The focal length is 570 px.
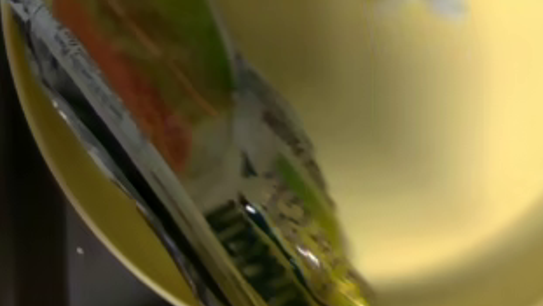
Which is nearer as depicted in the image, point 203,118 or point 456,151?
point 203,118

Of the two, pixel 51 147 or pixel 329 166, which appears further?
pixel 329 166

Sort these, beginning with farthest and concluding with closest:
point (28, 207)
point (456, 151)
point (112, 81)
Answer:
1. point (456, 151)
2. point (28, 207)
3. point (112, 81)

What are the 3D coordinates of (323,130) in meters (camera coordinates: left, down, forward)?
(-0.014, -0.006, 0.158)

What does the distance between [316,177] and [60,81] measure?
69 millimetres

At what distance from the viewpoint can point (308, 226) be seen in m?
0.137

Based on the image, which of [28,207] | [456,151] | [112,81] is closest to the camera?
[112,81]

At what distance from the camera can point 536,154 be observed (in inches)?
6.68

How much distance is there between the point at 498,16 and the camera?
16.6 cm

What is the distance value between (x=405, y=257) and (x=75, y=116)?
0.327ft

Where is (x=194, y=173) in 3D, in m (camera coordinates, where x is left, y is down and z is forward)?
(0.017, 0.005, 0.128)

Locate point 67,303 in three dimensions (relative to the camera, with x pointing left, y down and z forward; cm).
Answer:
(5.4, 4.0, 14.9)

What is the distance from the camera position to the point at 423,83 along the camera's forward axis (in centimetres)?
16.3

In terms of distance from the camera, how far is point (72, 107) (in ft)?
0.366

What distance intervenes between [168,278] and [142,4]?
65mm

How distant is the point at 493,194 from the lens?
168mm

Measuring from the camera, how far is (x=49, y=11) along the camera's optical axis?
114mm

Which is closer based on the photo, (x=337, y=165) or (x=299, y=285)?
(x=299, y=285)

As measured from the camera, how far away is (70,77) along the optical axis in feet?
0.365

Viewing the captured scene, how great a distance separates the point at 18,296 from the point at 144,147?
0.065m

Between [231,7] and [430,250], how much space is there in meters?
0.088

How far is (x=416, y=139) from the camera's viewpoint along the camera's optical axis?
0.535 feet

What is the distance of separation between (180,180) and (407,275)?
0.074 meters
